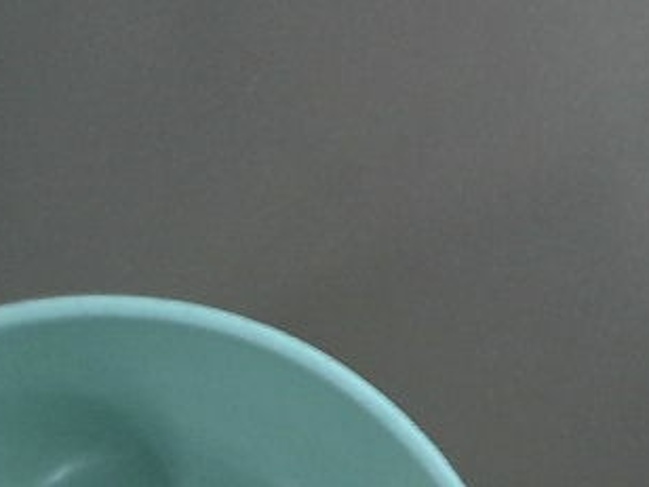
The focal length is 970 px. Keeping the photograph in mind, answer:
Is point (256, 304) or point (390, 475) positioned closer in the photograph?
point (390, 475)

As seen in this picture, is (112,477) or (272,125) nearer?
(112,477)

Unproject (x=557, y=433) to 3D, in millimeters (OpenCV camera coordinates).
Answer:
(47, 38, 193)

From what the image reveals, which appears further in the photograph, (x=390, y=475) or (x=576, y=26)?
(x=576, y=26)

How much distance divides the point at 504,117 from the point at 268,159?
5.1 cm

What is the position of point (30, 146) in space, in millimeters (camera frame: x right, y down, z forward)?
(-63, -21, 219)

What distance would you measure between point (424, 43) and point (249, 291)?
65 mm

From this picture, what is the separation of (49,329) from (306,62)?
8.1 cm

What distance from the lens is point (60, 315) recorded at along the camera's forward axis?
166mm

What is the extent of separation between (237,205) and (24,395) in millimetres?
59

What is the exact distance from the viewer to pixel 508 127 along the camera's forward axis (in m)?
0.203

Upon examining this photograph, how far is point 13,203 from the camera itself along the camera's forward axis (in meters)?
0.218

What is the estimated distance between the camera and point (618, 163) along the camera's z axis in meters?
0.198

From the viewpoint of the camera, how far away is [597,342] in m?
0.194

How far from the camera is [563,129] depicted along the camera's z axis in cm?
20.1

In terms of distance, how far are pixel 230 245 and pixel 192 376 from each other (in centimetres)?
3.9

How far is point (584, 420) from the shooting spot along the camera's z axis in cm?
19.3

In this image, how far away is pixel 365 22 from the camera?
211mm

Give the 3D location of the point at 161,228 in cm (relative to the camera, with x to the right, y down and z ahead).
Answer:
(-3.4, -0.3, 21.2)

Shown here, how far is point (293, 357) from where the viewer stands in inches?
6.99

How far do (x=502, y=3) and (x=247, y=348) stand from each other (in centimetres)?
9.3
